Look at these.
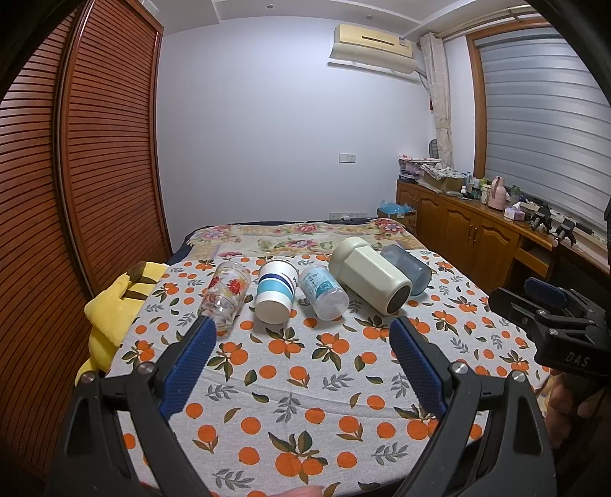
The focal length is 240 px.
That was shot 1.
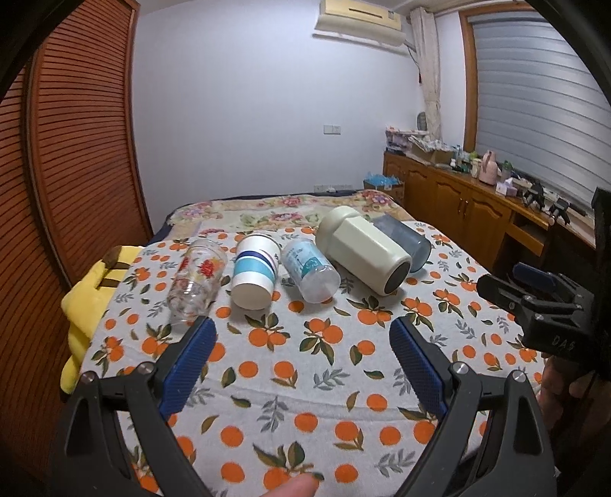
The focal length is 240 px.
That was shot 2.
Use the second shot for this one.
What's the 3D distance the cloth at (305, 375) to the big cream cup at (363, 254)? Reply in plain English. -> roughly 16.9 centimeters
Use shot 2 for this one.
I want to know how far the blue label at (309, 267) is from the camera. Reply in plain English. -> Close to 28.8 centimeters.
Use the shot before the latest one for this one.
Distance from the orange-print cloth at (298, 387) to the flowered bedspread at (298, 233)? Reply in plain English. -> Around 122.2 centimeters.
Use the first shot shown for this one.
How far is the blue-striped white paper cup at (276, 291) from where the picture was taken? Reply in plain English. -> Roughly 32.8 centimeters.
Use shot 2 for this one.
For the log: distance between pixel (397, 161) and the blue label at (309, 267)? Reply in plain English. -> About 214.4 centimeters apart.
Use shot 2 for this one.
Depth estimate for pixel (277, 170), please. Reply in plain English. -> Maybe 211.7 centimeters.
